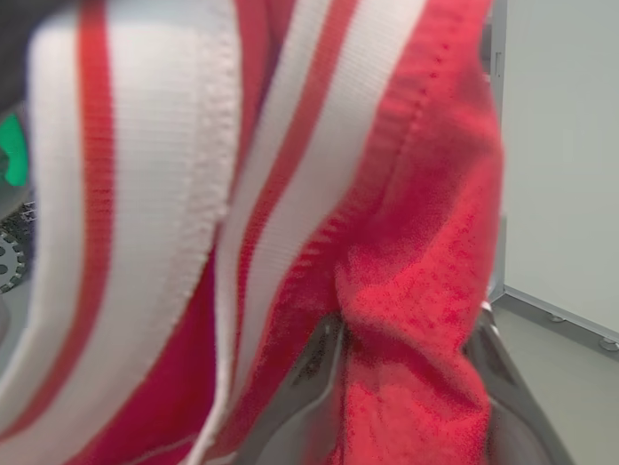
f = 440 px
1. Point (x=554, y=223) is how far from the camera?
70.5 centimeters
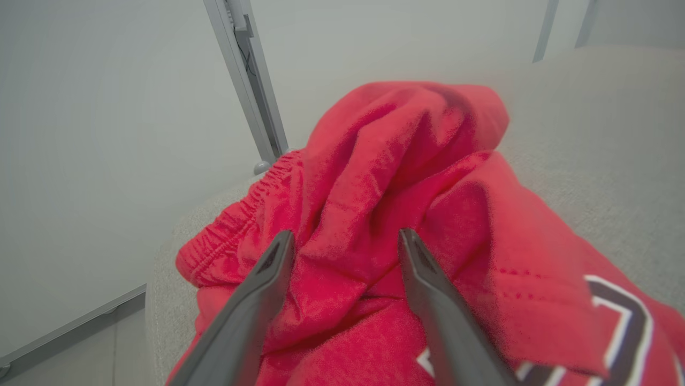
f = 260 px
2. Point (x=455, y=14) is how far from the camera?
65.3 centimeters
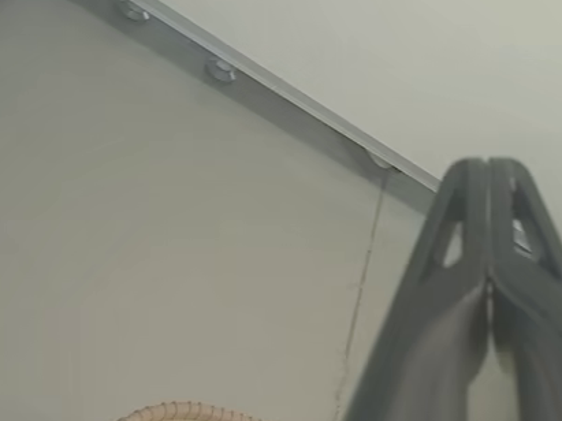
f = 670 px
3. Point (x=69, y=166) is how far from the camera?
72.3 centimeters
